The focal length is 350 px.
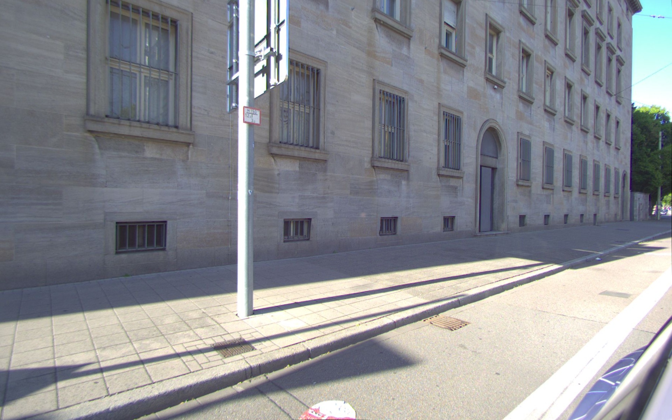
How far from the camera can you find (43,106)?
207 inches

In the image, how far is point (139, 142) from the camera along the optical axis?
6098 millimetres

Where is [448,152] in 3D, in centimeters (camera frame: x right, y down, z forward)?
(451, -199, 1341)

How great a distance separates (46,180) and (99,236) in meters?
1.10

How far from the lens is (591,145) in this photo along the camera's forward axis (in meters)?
24.0

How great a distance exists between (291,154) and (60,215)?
14.5ft

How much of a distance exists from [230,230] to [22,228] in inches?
127

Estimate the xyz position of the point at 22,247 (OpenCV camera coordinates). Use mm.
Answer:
(-4545, 595, 5119)

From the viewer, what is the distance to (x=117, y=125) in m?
5.79

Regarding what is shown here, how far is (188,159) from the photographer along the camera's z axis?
664 cm

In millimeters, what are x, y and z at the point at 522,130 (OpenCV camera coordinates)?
(9128, -3493, 16607)

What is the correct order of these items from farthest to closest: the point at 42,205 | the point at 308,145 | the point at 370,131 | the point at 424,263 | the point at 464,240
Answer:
the point at 464,240
the point at 370,131
the point at 308,145
the point at 424,263
the point at 42,205

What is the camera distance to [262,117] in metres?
4.43

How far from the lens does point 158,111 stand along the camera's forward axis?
20.7 ft

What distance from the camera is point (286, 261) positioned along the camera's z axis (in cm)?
762

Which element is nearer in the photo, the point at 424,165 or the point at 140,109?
the point at 140,109

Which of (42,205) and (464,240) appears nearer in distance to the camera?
(42,205)

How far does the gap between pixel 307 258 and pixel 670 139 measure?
59.3 m

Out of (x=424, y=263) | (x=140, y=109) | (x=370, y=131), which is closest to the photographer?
(x=140, y=109)

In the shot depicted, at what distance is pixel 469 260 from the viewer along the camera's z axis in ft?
28.2

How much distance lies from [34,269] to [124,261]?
117cm

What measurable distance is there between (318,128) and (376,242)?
140 inches
